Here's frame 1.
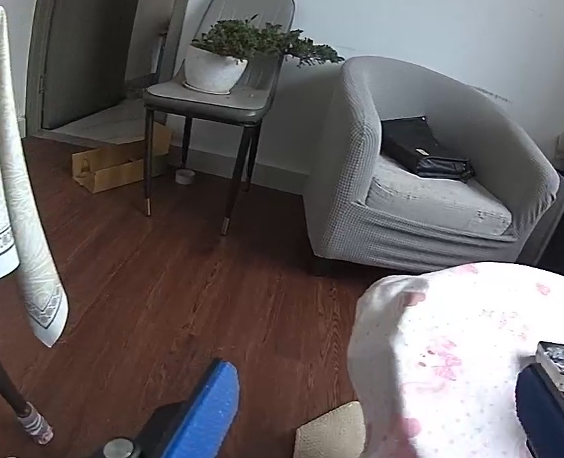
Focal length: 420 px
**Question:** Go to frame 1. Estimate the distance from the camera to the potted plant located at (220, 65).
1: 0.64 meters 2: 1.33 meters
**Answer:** 2

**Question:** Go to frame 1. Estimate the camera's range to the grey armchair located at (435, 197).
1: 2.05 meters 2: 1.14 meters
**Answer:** 2

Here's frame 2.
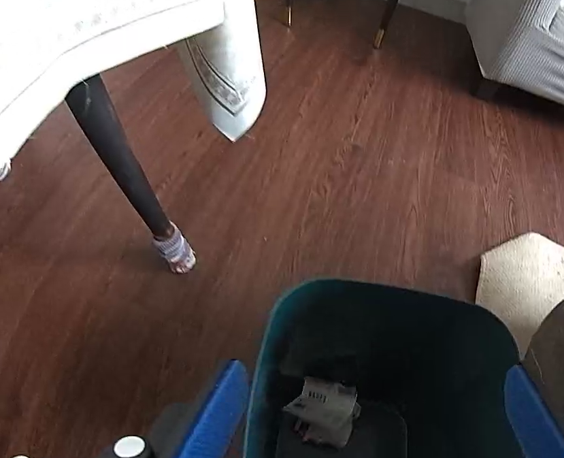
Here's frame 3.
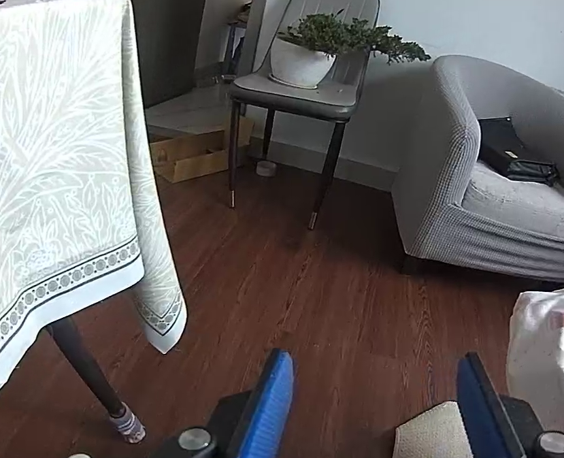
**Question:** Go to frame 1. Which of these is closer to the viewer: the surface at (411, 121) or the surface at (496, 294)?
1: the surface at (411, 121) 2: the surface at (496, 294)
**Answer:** 2

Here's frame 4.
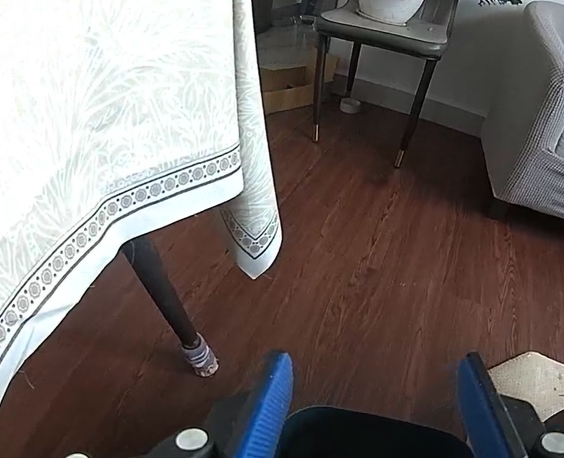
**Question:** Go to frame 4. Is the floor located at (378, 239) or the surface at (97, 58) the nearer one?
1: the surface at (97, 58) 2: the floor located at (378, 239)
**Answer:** 1

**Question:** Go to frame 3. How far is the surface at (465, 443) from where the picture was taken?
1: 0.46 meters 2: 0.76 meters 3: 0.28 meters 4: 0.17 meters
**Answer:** 2

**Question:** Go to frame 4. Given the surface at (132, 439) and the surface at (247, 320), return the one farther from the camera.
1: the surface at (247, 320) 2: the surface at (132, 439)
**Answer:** 1

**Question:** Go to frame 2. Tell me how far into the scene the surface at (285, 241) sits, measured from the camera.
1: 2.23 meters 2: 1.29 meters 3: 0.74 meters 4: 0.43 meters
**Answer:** 3

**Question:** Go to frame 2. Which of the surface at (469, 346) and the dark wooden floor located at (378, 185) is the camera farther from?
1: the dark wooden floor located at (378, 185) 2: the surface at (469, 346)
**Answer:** 1

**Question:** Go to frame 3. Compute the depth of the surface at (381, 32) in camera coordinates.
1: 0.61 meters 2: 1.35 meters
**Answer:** 2

